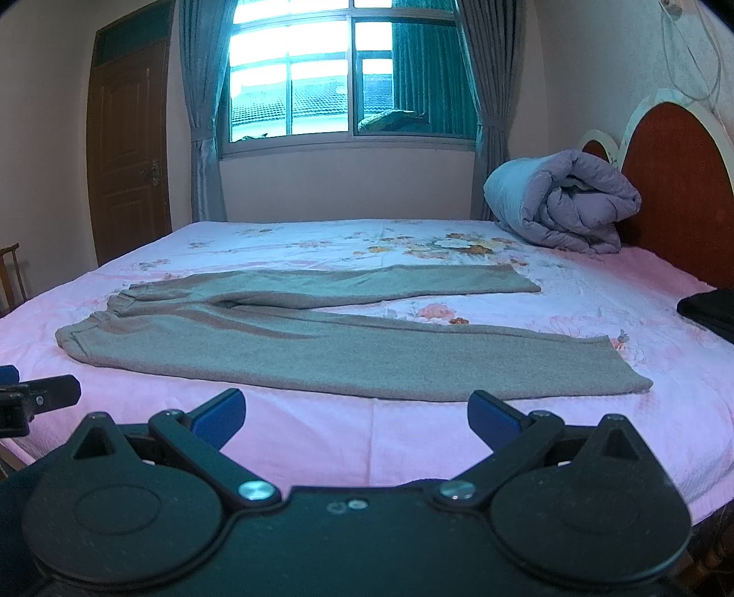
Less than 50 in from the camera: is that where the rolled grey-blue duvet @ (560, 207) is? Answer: yes
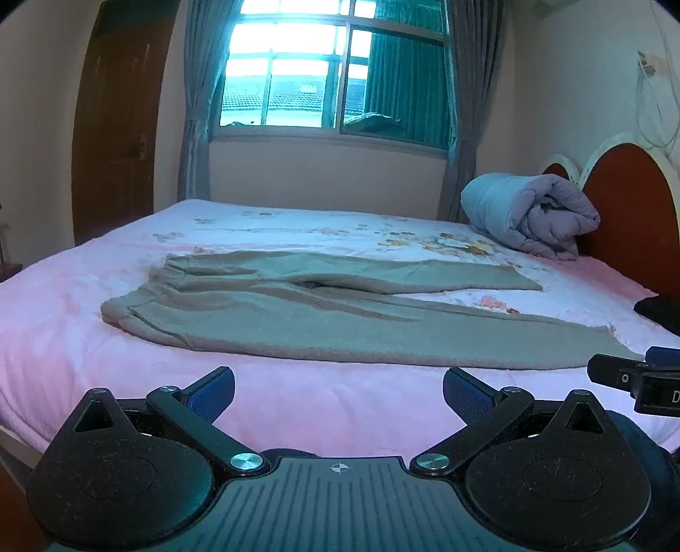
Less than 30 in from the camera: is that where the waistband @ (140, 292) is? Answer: yes
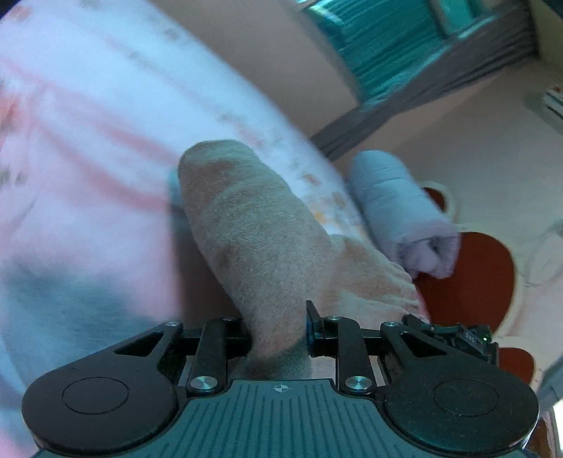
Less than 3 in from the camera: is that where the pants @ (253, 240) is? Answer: no
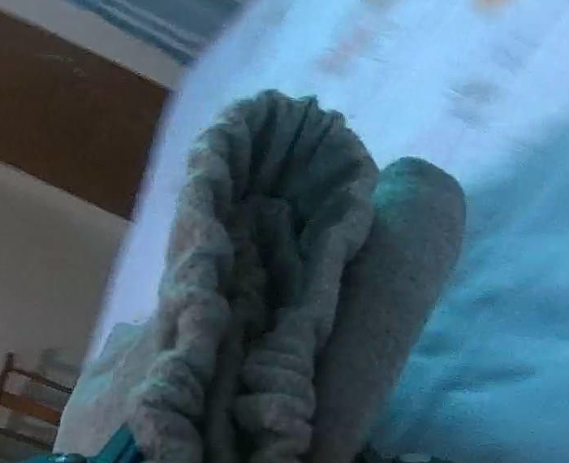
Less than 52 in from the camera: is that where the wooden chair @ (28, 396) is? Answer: no
